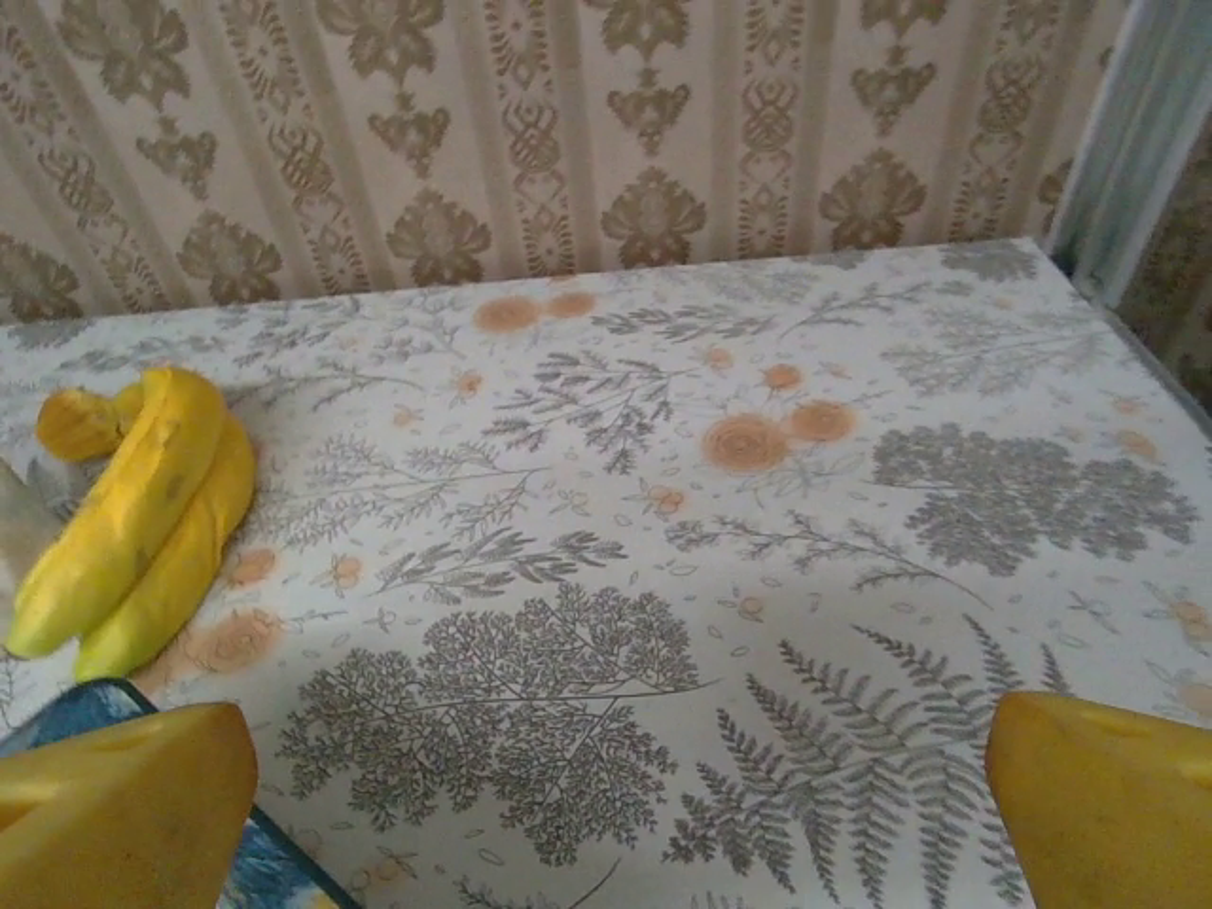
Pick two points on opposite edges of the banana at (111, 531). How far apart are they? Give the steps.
Actual size: about 13.0 cm
Opposite edges: (40, 654), (201, 378)
Size in pixels = sqrt((201 - 40)^2 + (654 - 378)^2) = 320 px
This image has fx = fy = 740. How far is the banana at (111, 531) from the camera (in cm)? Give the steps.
Distance from the camera = focal length * actual size / size in pixels = 740 * 13.0 / 320 = 30.1 cm
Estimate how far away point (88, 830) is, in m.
0.066
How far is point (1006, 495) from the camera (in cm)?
32.6
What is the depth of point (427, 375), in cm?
42.2
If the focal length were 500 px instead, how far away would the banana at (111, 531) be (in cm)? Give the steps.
Distance from the camera = focal length * actual size / size in pixels = 500 * 13.0 / 320 = 20.3 cm
